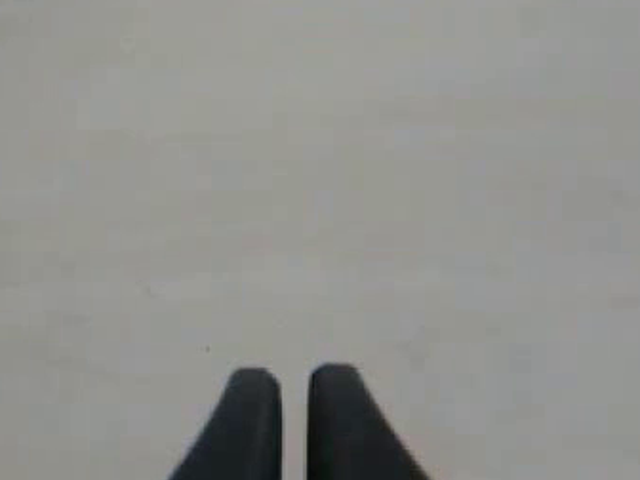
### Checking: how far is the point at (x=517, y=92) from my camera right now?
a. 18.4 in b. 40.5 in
a

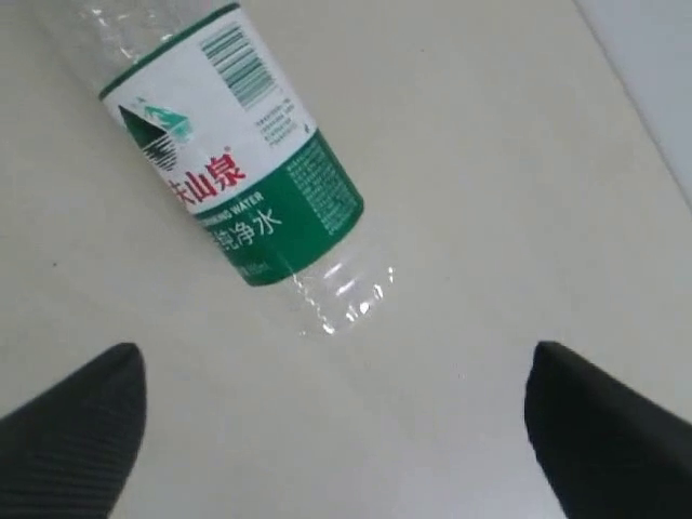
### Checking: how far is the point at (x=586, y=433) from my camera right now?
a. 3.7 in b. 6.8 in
a

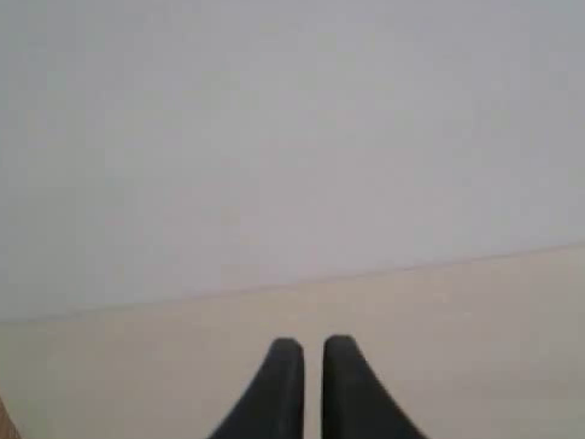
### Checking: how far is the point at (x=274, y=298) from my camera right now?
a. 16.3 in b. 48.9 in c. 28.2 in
c

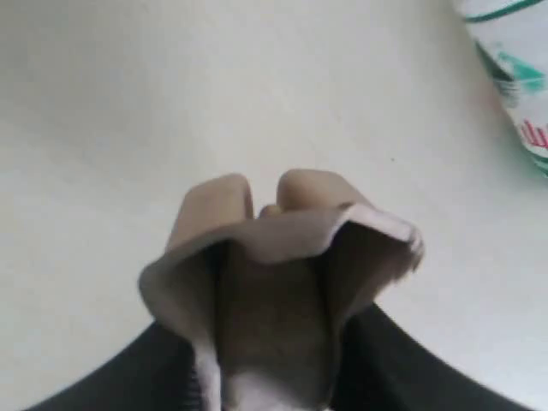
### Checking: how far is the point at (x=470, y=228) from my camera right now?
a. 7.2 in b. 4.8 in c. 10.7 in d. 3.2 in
a

